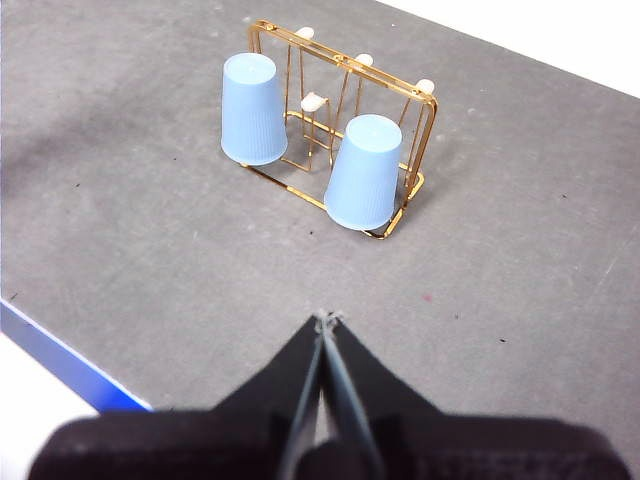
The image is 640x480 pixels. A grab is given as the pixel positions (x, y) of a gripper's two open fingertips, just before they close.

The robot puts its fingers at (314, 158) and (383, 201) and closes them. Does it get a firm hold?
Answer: No

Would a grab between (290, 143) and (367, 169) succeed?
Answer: No

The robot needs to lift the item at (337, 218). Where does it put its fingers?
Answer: [[328, 154], [407, 169]]

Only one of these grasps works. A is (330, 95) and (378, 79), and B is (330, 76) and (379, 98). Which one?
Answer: A

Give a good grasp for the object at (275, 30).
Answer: [[355, 97], [376, 88]]

